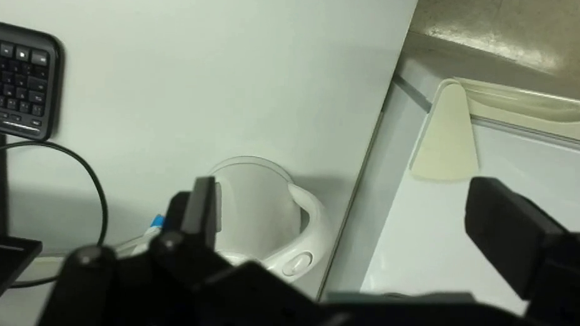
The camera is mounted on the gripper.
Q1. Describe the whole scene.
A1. A white kettle stands on a pale table, with part of a black keyboard and a dark cable to the left. To the right is another white surface with a cream-coloured tapered piece at its edge. Black gripper parts show along the bottom and right of the view.

Q2. Tell me how far into the scene the point @ column 562, row 174 sits, measured from the camera. (Unit: centimeters) A rough figure will do.
A2. 57 cm

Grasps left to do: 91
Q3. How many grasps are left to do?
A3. There are 91 grasps left to do.

Q4. Depth reading at pixel column 82, row 30? (Unit: centimeters) A rough figure will do.
A4. 65 cm

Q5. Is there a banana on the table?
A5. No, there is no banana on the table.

Q6. is the camera less than 30 cm away from the white kettle @ column 258, row 217
True or false?
A6. false

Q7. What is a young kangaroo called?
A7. A joey.

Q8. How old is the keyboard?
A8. I can't tell the keyboard's age from the photo.

